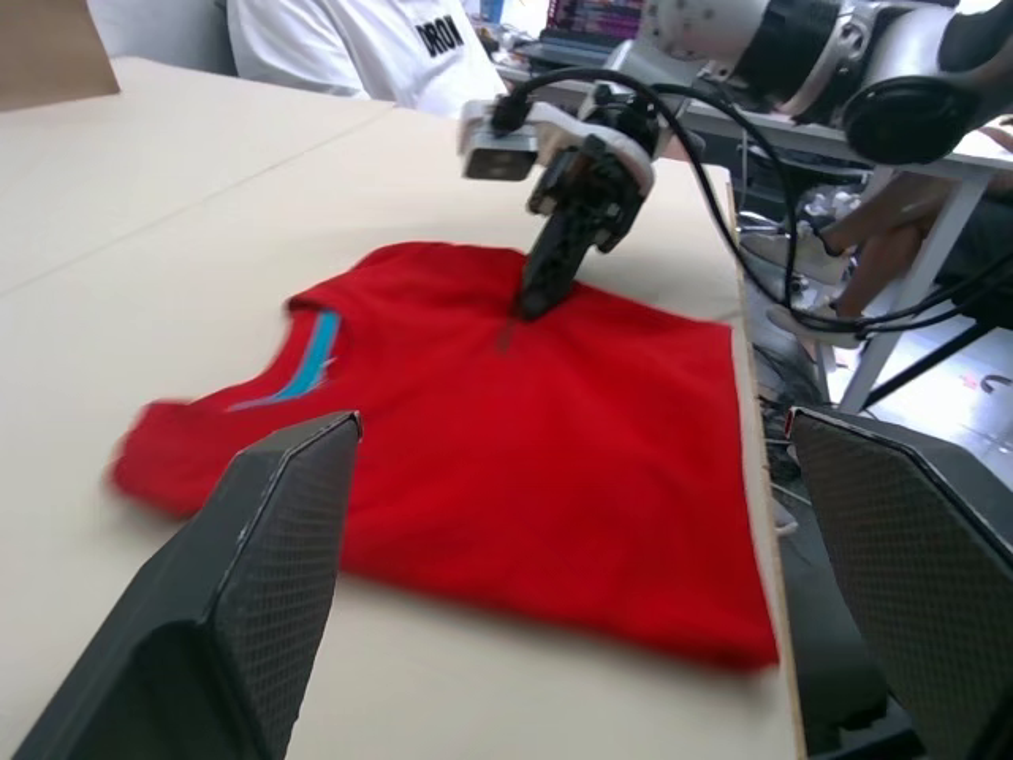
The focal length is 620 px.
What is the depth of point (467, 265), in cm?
38.1
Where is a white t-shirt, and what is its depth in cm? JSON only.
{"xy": [413, 54], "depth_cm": 90.9}
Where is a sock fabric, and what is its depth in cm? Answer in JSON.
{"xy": [550, 466], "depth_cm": 24.4}
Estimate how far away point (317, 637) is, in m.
0.079
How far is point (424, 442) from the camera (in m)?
0.248
